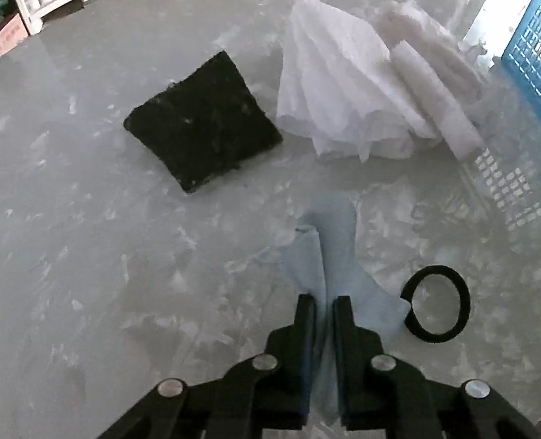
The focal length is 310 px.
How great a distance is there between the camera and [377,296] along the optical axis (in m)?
0.13

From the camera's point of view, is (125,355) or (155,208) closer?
(125,355)

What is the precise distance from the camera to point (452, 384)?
0.457 ft

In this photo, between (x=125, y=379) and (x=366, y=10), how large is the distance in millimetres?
393

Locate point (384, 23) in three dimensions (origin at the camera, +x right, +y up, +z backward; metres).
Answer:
(0.100, 0.189, -0.231)

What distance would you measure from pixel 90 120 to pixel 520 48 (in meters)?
0.43

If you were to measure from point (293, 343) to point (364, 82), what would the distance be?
143 millimetres

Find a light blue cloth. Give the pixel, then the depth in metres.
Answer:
[332,249], 0.121 metres

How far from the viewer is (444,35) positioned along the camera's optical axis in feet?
0.71

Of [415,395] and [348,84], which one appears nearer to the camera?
[415,395]

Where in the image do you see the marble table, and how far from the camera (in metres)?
[69, 263], 0.165 metres

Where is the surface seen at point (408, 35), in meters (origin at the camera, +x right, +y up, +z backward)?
(0.117, 0.170, -0.218)

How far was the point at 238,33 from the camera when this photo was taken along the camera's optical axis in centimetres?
24.1

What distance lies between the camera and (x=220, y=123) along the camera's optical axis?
19.1cm

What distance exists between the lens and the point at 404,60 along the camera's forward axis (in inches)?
6.84

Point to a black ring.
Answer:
(437, 302)

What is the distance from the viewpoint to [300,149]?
194 mm

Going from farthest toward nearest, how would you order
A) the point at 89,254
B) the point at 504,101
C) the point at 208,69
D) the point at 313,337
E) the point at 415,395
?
1. the point at 504,101
2. the point at 208,69
3. the point at 89,254
4. the point at 313,337
5. the point at 415,395

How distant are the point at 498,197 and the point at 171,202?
235 millimetres

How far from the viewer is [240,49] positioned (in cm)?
23.2
